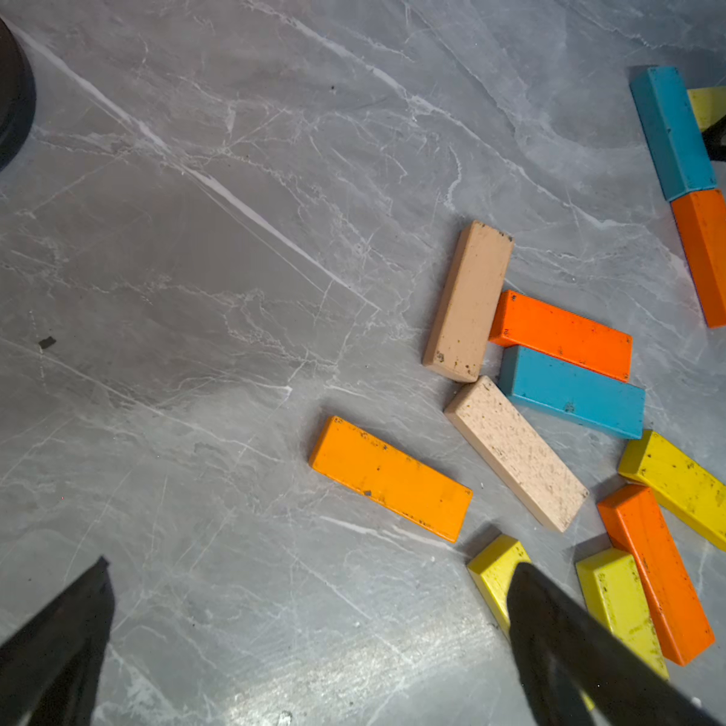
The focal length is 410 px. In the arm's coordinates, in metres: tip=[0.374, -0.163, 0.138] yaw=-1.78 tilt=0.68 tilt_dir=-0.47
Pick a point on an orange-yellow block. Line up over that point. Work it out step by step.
Orange-yellow block: at (353, 457)
Where the gripper would land: (268, 507)
Gap right in the image: about 0.041 m
Gap up in the image: about 0.023 m
Image right, in the arm's axes = (cos(yaw), sin(yaw)) = (cos(-1.78), sin(-1.78)) = (-0.208, -0.978)
Image up, in the arm's axes = (-sin(yaw), cos(yaw)) = (0.978, -0.208)
Move = gap right * image right + gap up * image up = 0.041 * (-0.208, -0.978) + 0.023 * (0.978, -0.208) = (0.014, -0.045) m
New position = tip + move = (0.374, -0.163) + (0.014, -0.045) = (0.388, -0.208) m
Length of the move = sqrt(0.014^2 + (-0.045)^2) = 0.047 m
Already lined up (within 0.02 m)? 0.047 >= 0.02, so no
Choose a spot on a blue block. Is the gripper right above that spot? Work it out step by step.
Blue block: at (542, 382)
Where the gripper would land: (268, 507)
Gap right in the image: about 0.156 m
Gap up in the image: about 0.062 m
Image right, in the arm's axes = (cos(yaw), sin(yaw)) = (cos(-1.78), sin(-1.78)) = (-0.208, -0.978)
Image up, in the arm's axes = (-sin(yaw), cos(yaw)) = (0.978, -0.208)
Move = gap right * image right + gap up * image up = 0.156 * (-0.208, -0.978) + 0.062 * (0.978, -0.208) = (0.028, -0.165) m
New position = tip + move = (0.374, -0.163) + (0.028, -0.165) = (0.402, -0.328) m
Length of the move = sqrt(0.028^2 + (-0.165)^2) = 0.167 m
Lined up (within 0.02 m)? 0.167 >= 0.02, so no
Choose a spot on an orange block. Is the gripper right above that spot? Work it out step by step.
Orange block: at (631, 512)
Where the gripper would land: (268, 507)
Gap right in the image: about 0.208 m
Gap up in the image: about -0.009 m
Image right, in the arm's axes = (cos(yaw), sin(yaw)) = (cos(-1.78), sin(-1.78)) = (-0.208, -0.978)
Image up, in the arm's axes = (-sin(yaw), cos(yaw)) = (0.978, -0.208)
Move = gap right * image right + gap up * image up = 0.208 * (-0.208, -0.978) + (-0.009) * (0.978, -0.208) = (-0.052, -0.202) m
New position = tip + move = (0.374, -0.163) + (-0.052, -0.202) = (0.322, -0.365) m
Length of the move = sqrt((-0.052)^2 + (-0.202)^2) = 0.209 m
Lined up (within 0.02 m)? 0.209 >= 0.02, so no
